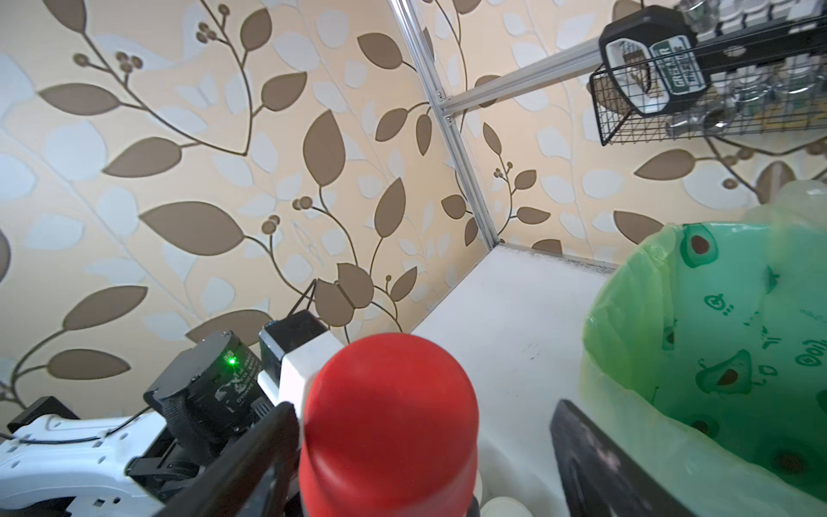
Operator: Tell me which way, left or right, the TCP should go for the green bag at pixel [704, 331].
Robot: Going by the photo, right.
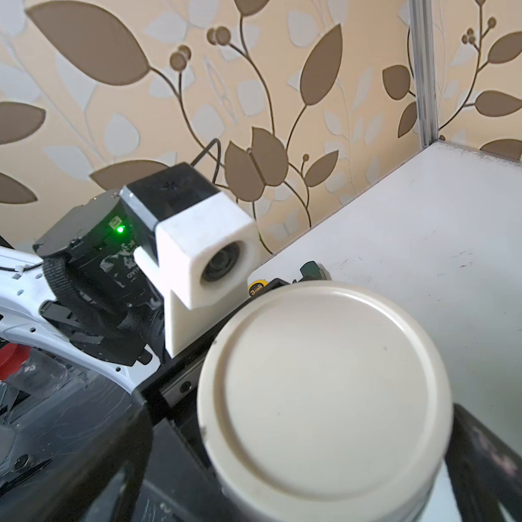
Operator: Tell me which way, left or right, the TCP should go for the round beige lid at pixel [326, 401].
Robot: Going by the photo, right.
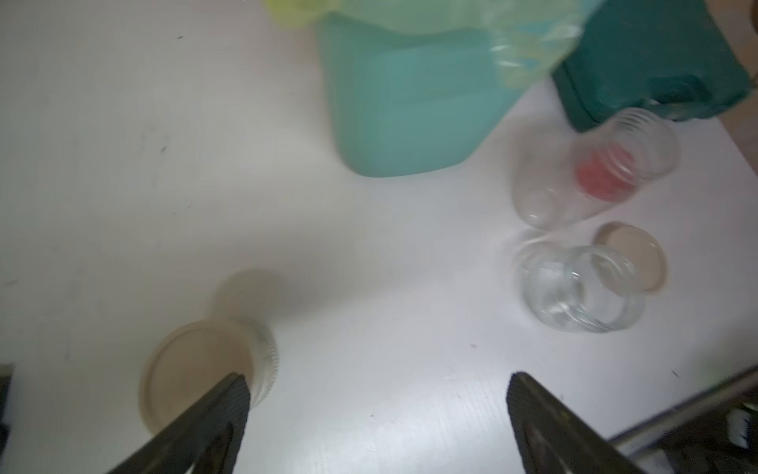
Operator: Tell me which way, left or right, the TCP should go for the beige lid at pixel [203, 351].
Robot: Going by the photo, left.
